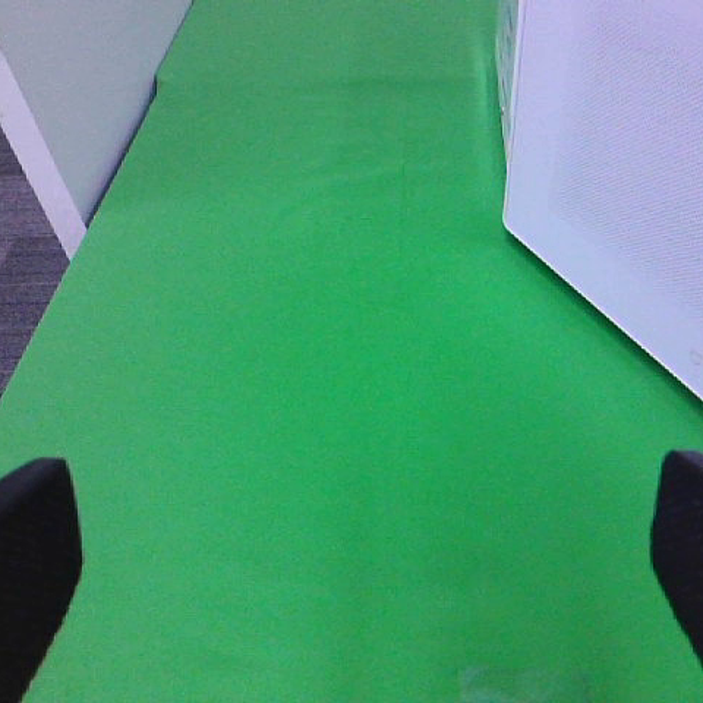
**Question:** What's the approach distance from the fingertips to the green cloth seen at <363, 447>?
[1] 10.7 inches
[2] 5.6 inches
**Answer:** 1

